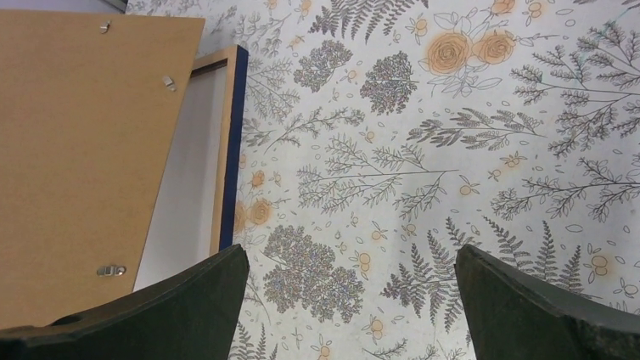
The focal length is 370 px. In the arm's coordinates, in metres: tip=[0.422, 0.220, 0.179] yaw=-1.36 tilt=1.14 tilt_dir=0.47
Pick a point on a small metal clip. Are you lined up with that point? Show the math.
Small metal clip: at (107, 271)
Where the gripper would land if lowered vertically: (458, 267)
Offset right in the image ~ -0.265 m
Offset up in the image ~ -0.004 m
Image right, in the arm's axes = (cos(yaw), sin(yaw)) = (cos(-1.36), sin(-1.36)) = (0.209, -0.978)
Image up, in the arm's axes = (-sin(yaw), cos(yaw)) = (0.978, 0.209)
Move = offset right * image right + offset up * image up = -0.265 * (0.209, -0.978) + (-0.004) * (0.978, 0.209) = (-0.059, 0.258) m
Target = tip + move = (0.422, 0.220) + (-0.059, 0.258) = (0.363, 0.478) m
Distance to move = sqrt((-0.059)**2 + 0.258**2) = 0.265 m
Lined up (within 0.02 m)? 0.265 >= 0.02, so no
